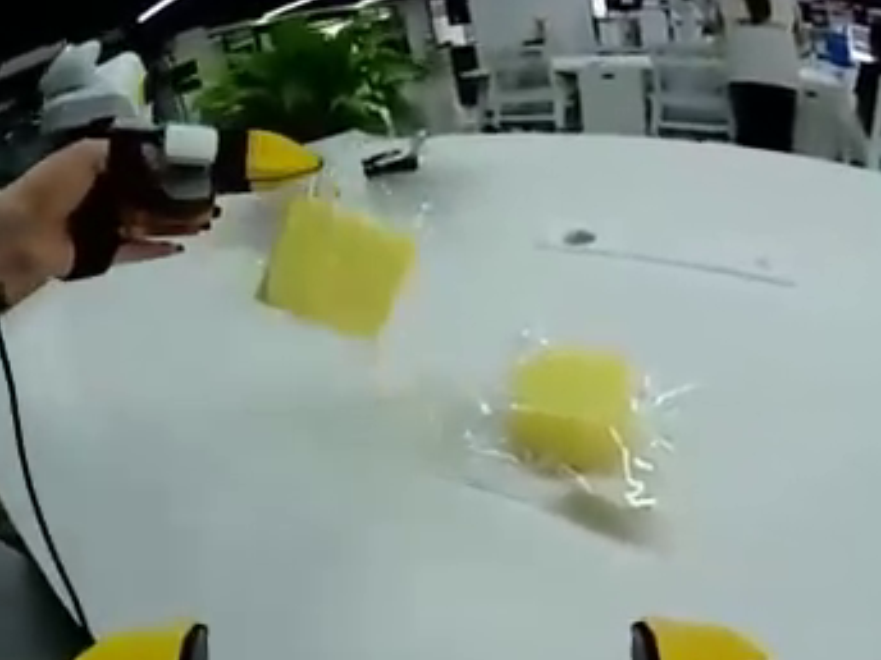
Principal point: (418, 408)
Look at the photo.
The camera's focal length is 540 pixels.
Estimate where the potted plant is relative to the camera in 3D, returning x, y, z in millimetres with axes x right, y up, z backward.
(-153, 467, -709)
